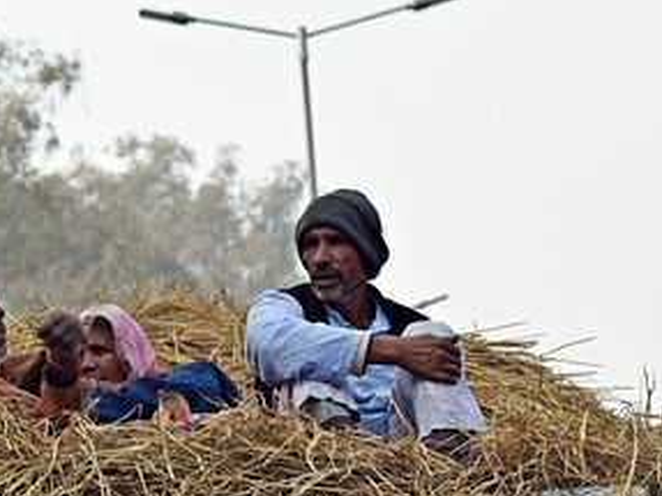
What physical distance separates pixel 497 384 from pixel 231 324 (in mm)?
1823

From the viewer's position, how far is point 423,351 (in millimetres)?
11122

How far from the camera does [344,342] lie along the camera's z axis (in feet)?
37.0

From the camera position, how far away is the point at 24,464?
34.5 ft

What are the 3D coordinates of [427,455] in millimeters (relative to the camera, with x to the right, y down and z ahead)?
(188, 404, 10479)

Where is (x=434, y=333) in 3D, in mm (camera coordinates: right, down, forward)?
(222, 182, 11513)

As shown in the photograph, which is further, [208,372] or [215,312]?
[215,312]

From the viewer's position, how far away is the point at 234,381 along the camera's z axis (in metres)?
13.2

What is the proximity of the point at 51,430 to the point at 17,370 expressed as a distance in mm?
1693

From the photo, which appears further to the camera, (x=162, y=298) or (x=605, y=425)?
(x=162, y=298)

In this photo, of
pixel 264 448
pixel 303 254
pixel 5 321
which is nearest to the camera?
pixel 264 448

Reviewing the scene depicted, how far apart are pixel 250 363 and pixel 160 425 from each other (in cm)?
96

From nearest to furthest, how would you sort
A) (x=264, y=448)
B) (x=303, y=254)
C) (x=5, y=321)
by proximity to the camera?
(x=264, y=448)
(x=303, y=254)
(x=5, y=321)

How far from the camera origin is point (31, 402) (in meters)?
11.9

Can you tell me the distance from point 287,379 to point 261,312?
420mm

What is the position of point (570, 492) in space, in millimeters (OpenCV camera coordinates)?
(470, 479, 10561)

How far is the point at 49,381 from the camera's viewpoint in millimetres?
11748

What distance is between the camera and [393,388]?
37.6 feet

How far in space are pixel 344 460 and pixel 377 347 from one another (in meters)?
0.92

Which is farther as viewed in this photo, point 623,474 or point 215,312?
point 215,312

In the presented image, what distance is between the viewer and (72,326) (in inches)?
457

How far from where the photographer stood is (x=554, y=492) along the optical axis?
10.5 m

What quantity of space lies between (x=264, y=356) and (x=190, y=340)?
12.3 feet
